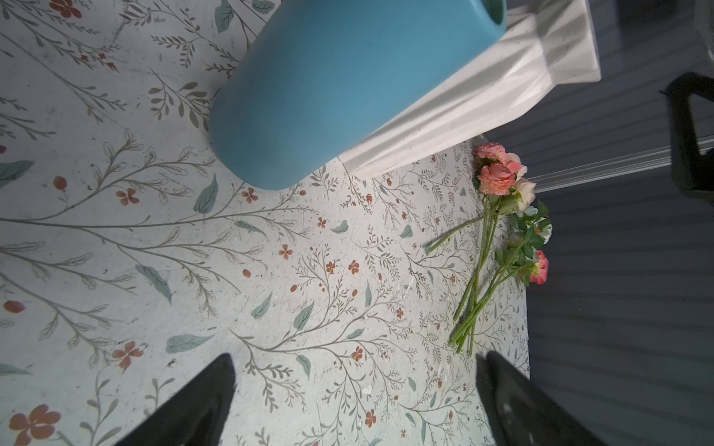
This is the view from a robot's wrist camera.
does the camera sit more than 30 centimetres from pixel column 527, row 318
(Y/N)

Y

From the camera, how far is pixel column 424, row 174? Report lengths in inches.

17.8 inches

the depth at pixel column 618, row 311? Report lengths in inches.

24.5 inches

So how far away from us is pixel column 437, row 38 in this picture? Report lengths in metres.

0.101 metres

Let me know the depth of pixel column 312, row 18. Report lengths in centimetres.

11.5 centimetres

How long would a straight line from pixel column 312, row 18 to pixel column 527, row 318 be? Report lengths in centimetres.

90.9 centimetres

